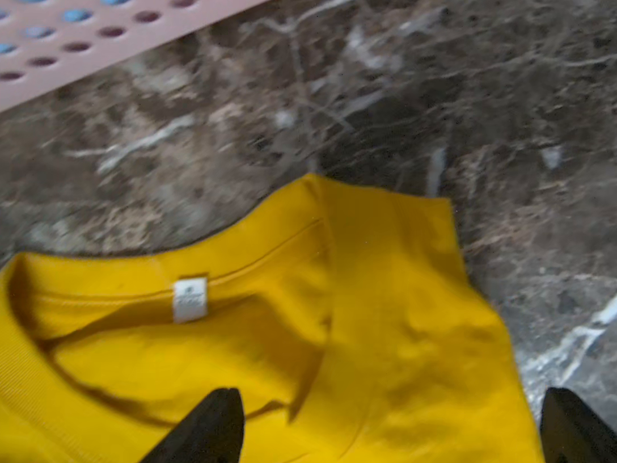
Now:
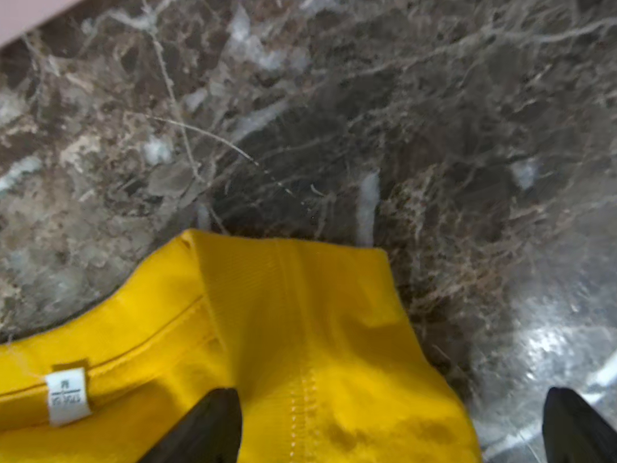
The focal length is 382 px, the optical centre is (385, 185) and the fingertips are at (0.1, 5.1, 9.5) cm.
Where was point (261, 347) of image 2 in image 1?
[360, 258]
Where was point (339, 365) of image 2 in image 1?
[414, 280]
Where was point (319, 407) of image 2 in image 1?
[397, 307]
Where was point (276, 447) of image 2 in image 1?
[365, 332]
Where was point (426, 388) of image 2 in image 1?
[476, 303]
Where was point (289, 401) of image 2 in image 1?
[375, 301]
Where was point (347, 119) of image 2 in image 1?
[426, 107]
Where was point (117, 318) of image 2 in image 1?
[237, 241]
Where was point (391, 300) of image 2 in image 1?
[450, 239]
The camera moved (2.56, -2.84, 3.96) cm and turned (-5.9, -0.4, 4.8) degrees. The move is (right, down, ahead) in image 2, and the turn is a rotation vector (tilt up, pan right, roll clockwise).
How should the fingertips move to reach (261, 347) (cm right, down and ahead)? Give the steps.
In image 1: (360, 258)
Lens distortion: small
Without the rotation = (360, 258) rotated by (5.9, 0.4, -4.8) degrees = (367, 220)
Disparity in y = 220 - 347 = -127 px
Pixels from centre = 220 - 185 = 35 px
Depth = (focal length * move down - pixels from centre * move ahead) / disparity = (382 * (-2.84) - 35 * 3.96) / (-127) = (-1084.88 - 138.6) / (-127) = -1223.48 / (-127) = 9.6 cm
Right of the camera ~ -3.1 cm
Down from the camera ~ 3.8 cm
Offset = (right, down, depth) - fingertips = (-3.1, 3.8, 9.6) - (0.1, 5.1, 9.5) = (-3.2, -1.3, 0.1) cm
Would closing now pinch that exact spot? maybe
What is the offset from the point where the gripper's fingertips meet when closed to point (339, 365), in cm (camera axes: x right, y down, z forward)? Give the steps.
In image 1: (414, 280)
Lens distortion: small
Without the rotation = (414, 280) rotated by (5.9, 0.4, -4.8) degrees = (422, 236)
Disparity in y = 236 - 365 = -129 px
Pixels from centre = 236 - 185 = 51 px
Depth = (focal length * move down - pixels from centre * move ahead) / disparity = (382 * (-2.84) - 51 * 3.96) / (-129) = (-1084.88 - 201.96) / (-129) = -1286.84 / (-129) = 10.0 cm
Right of the camera ~ -1.2 cm
Down from the camera ~ 4.4 cm
Offset = (right, down, depth) - fingertips = (-1.2, 4.4, 10.0) - (0.1, 5.1, 9.5) = (-1.3, -0.7, 0.5) cm
Would closing now pinch that exact spot? maybe
